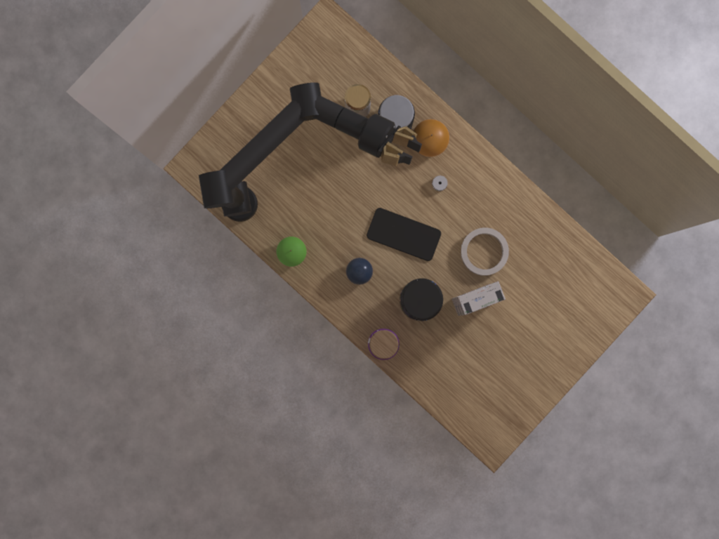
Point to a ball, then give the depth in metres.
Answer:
[359,271], 2.796 metres

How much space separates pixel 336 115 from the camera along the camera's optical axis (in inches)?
99.72

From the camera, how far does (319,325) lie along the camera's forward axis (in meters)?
3.60

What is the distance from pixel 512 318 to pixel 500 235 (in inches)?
6.99

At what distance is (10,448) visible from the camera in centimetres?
358.4

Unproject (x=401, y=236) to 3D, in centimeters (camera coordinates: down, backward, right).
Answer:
(-6.9, -284.8, 8.8)

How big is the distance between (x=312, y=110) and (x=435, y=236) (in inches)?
18.03

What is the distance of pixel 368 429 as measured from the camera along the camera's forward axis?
3.59 meters

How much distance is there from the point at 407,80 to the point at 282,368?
1.03 meters

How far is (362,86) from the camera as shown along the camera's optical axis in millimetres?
2735

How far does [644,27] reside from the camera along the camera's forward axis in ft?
11.92

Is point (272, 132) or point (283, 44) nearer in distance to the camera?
point (272, 132)

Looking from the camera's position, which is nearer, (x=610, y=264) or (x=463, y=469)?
(x=610, y=264)

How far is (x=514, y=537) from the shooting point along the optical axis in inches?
140.80

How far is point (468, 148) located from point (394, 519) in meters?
1.17

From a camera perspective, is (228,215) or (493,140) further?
(493,140)

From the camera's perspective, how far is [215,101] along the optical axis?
335.1cm

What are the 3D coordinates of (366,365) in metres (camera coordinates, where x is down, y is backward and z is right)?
(0.254, -3.595, 0.018)
